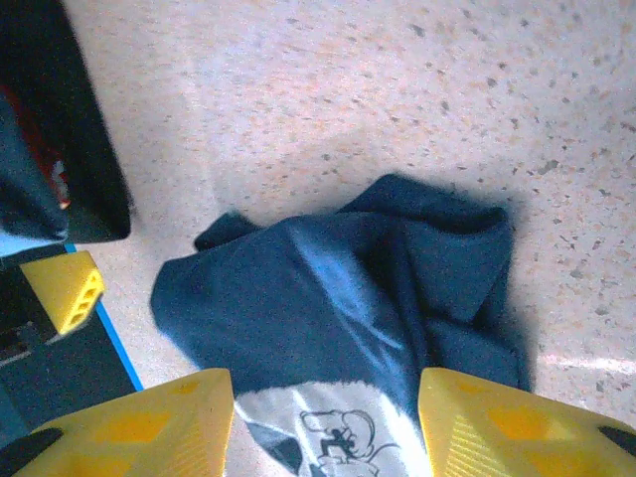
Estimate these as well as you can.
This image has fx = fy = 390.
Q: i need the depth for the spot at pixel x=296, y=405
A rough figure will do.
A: Approximately 24 cm.
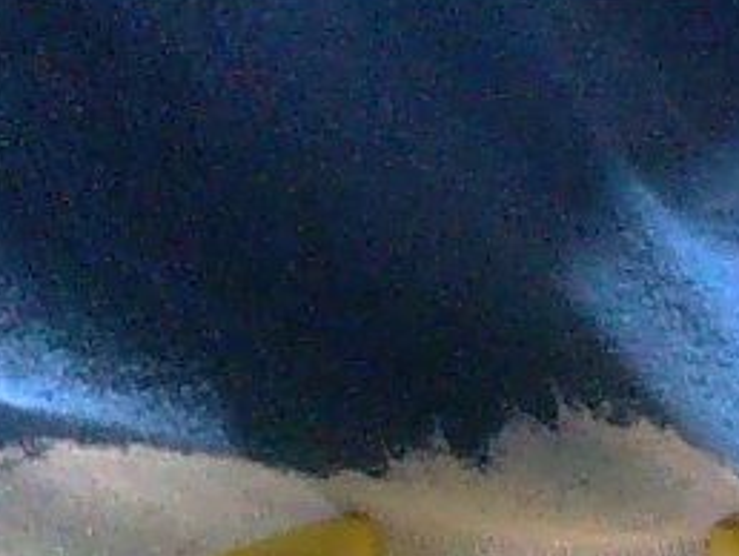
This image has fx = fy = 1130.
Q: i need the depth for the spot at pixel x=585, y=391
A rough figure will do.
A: Approximately 8 cm.
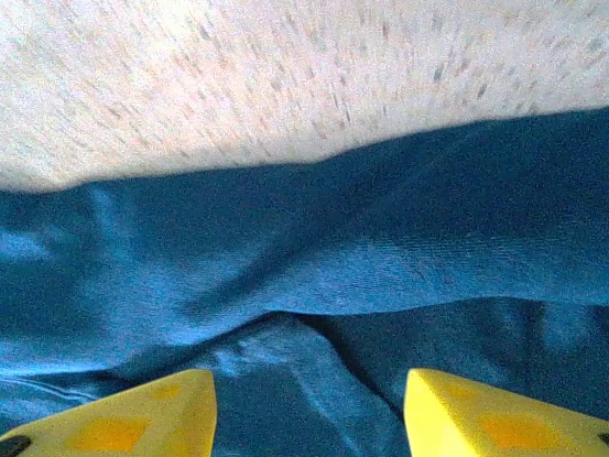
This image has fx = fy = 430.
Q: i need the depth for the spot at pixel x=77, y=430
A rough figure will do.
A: Approximately 7 cm.
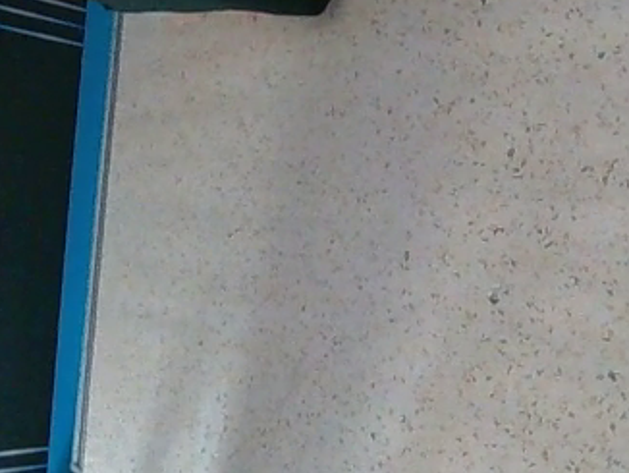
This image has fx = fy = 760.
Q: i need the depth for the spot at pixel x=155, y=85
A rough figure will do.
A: Approximately 66 cm.
